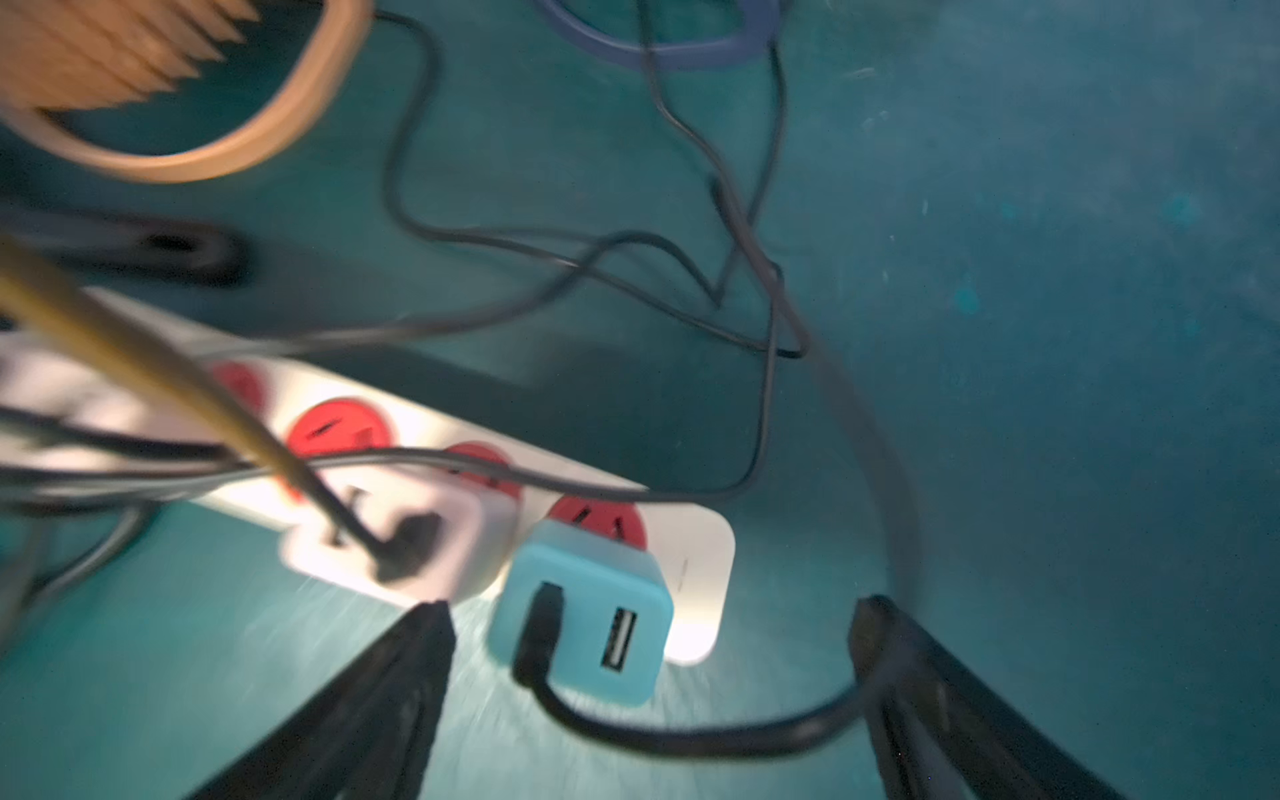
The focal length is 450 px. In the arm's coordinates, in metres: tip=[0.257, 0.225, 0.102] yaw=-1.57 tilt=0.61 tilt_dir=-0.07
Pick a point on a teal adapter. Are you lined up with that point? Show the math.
Teal adapter: pixel (620, 609)
Spot straight below the gripper: (656, 606)
Offset right in the image: about -0.009 m
Offset up in the image: about 0.000 m
Image right, in the arm's axes = (cos(yaw), sin(yaw)) = (cos(-1.57), sin(-1.57)) = (0.001, -1.000)
Image up, in the arm's axes = (-sin(yaw), cos(yaw)) = (1.000, 0.001)
Move = offset right * image right + offset up * image up = -0.009 * (0.001, -1.000) + 0.000 * (1.000, 0.001) = (0.000, 0.009) m
New position = tip + move = (0.257, 0.225) + (0.000, 0.009) = (0.257, 0.234) m
Length of the move = sqrt(0.000^2 + 0.009^2) = 0.009 m
Lined up (within 0.02 m)? 0.009 < 0.02, so yes
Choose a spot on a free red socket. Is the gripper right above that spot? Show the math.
Free red socket: pixel (611, 521)
Spot straight below the gripper: (656, 606)
Offset right in the image: about -0.013 m
Offset up in the image: about 0.014 m
Image right, in the arm's axes = (cos(yaw), sin(yaw)) = (cos(-1.57), sin(-1.57)) = (0.001, -1.000)
Image up, in the arm's axes = (-sin(yaw), cos(yaw)) = (1.000, 0.001)
Move = offset right * image right + offset up * image up = -0.013 * (0.001, -1.000) + 0.014 * (1.000, 0.001) = (0.014, 0.013) m
New position = tip + move = (0.257, 0.225) + (0.014, 0.013) = (0.271, 0.238) m
Length of the move = sqrt(0.014^2 + 0.013^2) = 0.019 m
Lined up (within 0.02 m)? 0.019 < 0.02, so yes
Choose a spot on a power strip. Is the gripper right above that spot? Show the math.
Power strip: pixel (317, 409)
Spot straight below the gripper: (656, 606)
Offset right in the image: about -0.110 m
Offset up in the image: about 0.047 m
Image right, in the arm's axes = (cos(yaw), sin(yaw)) = (cos(-1.57), sin(-1.57)) = (0.001, -1.000)
Image up, in the arm's axes = (-sin(yaw), cos(yaw)) = (1.000, 0.001)
Move = offset right * image right + offset up * image up = -0.110 * (0.001, -1.000) + 0.047 * (1.000, 0.001) = (0.047, 0.110) m
New position = tip + move = (0.257, 0.225) + (0.047, 0.110) = (0.304, 0.335) m
Length of the move = sqrt(0.047^2 + 0.110^2) = 0.120 m
Lined up (within 0.02 m)? 0.120 >= 0.02, so no
